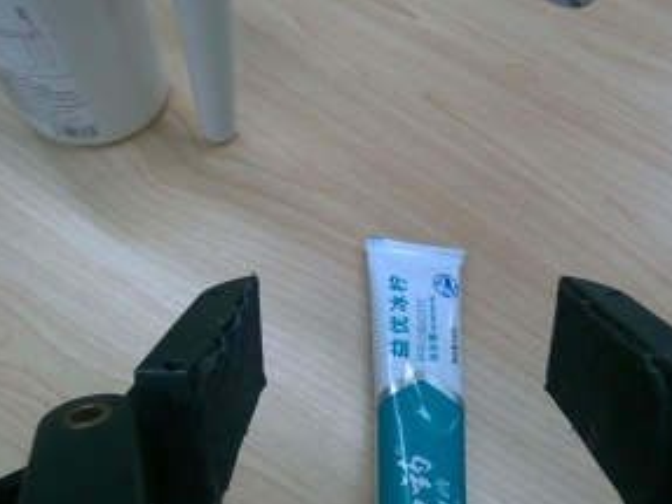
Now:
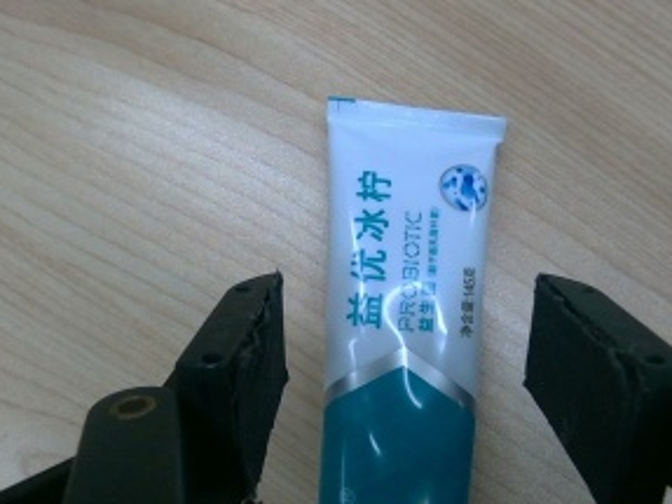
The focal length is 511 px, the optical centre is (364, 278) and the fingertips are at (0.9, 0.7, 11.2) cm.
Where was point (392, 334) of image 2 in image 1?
[415, 361]
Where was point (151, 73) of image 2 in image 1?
[254, 220]
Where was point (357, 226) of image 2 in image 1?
[390, 304]
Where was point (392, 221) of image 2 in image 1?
[409, 301]
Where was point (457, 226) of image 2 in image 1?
[444, 305]
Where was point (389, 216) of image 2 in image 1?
[408, 299]
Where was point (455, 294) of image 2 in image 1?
[447, 341]
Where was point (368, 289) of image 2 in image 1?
[400, 337]
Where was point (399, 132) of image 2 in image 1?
[407, 256]
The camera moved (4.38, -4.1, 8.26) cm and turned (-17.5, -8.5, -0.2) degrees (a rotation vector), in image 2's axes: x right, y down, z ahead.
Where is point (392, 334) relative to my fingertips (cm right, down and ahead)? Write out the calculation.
In image 1: (415, 361)
Lens distortion: small
Without the rotation = (415, 361) rotated by (17.5, 8.5, 0.2) degrees = (494, 204)
Parallax in y = 204 - 334 = -130 px
Pixels from centre = 204 - 278 = -74 px
Depth = (focal length × move down - pixels from centre × move ahead) / parallax = (511 × (-4.1) - (-74) × 8.26) / (-130) = (-2095.1 - (-611.24)) / (-130) = -1483.86 / (-130) = 11.4 cm
Right of the camera = (x - centre x) × depth / focal length = (392 - 364) × 11.4 / 511 = 0.6 cm
Down from the camera = (y - centre y) × depth / focal length = (334 - 278) × 11.4 / 511 = 1.2 cm
From the fingertips = (right, down, depth) - fingertips = (0.6, 1.2, 11.4) - (0.9, 0.7, 11.2) = (-0.3, 0.5, 0.2) cm
Between the fingers? yes
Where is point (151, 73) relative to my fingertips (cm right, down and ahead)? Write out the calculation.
In image 1: (254, 220)
Lens distortion: small
Without the rotation = (254, 220) rotated by (17.5, 8.5, 0.2) degrees = (326, 53)
Parallax in x = 326 - 151 = 175 px
Pixels from centre = 326 - 364 = -38 px
Depth = (focal length × move right - pixels from centre × move ahead) / parallax = (511 × 4.38 - (-38) × 8.26) / 175 = (2238.18 - (-313.88)) / 175 = 2552.06 / 175 = 14.6 cm
Right of the camera = (x - centre x) × depth / focal length = (151 - 364) × 14.6 / 511 = -6.1 cm
Down from the camera = (y - centre y) × depth / focal length = (73 - 278) × 14.6 / 511 = -5.9 cm
From the fingertips = (right, down, depth) - fingertips = (-6.1, -5.9, 14.6) - (0.9, 0.7, 11.2) = (-7.0, -6.6, 3.4) cm
Between the fingers? no
